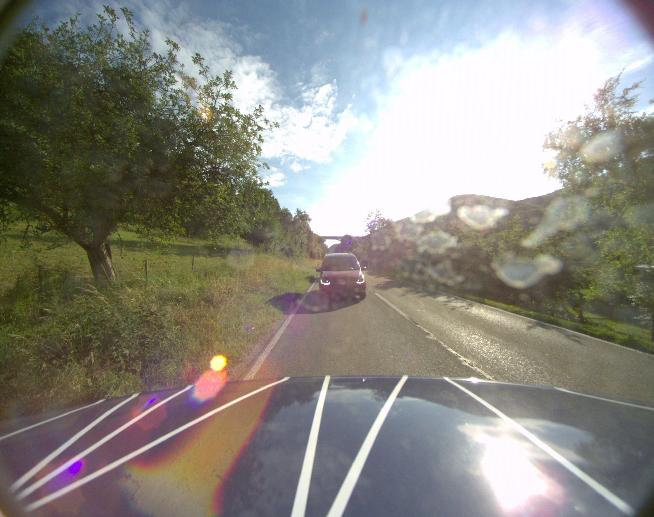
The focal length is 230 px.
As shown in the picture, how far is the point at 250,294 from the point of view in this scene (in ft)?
31.3

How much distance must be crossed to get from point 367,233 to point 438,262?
3710cm

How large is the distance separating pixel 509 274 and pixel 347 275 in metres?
7.84

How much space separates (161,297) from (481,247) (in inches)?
548

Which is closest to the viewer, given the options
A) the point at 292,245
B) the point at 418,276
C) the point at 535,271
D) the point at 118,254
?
the point at 118,254

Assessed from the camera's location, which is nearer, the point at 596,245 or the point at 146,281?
the point at 146,281

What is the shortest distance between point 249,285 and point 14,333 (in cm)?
722

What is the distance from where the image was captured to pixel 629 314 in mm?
9960

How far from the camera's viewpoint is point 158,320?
4169mm

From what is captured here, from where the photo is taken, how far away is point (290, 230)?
33599 millimetres

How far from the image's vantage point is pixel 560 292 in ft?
29.1

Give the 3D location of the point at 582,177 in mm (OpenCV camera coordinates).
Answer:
(12452, -4089, 11240)

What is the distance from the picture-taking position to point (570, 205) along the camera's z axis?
10049mm

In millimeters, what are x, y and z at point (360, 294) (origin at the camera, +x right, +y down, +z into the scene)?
(1183, 1255, 8530)

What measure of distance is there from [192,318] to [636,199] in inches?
642

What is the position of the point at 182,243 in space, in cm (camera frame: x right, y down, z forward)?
(-1515, -179, 2385)

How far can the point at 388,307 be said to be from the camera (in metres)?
7.60

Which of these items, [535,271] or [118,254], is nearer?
[118,254]

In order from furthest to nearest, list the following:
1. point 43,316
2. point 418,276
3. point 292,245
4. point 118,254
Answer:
point 292,245, point 418,276, point 118,254, point 43,316

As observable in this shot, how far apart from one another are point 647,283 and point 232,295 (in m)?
13.0

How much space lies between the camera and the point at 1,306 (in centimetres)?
391

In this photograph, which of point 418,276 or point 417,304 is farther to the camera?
point 418,276

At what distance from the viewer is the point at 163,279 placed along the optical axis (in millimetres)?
8015
